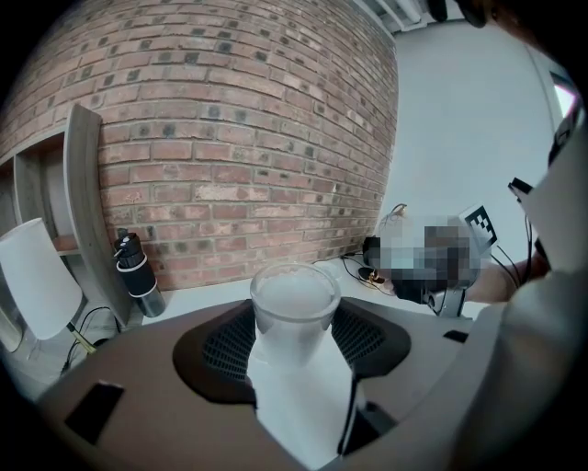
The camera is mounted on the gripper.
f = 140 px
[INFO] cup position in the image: (294, 304)
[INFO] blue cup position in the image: no blue cup in view
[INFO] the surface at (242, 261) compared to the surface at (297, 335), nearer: surface at (297, 335)
